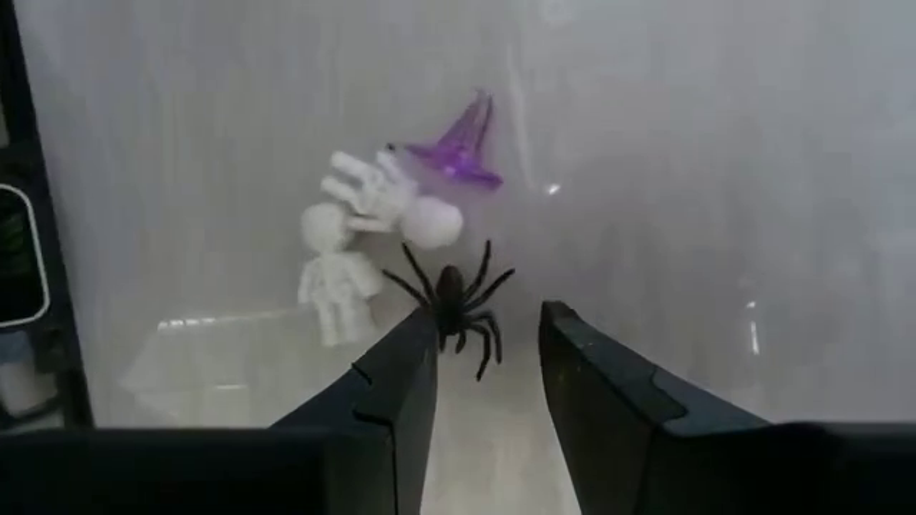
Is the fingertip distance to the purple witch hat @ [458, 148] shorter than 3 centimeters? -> no
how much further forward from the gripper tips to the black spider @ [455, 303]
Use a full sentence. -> For the fingertips to be even with the black spider @ [455, 303], the arm must advance 0.5 centimeters.
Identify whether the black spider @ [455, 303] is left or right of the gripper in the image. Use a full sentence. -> Relative to the end effector, the black spider @ [455, 303] falls on the left.
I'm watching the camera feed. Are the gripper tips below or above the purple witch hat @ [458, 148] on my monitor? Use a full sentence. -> The gripper tips appear below the purple witch hat @ [458, 148] in the photo.
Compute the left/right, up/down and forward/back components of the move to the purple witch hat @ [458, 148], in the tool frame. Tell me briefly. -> Go 1.0 centimeters left, 4.1 centimeters up and 1.4 centimeters forward.
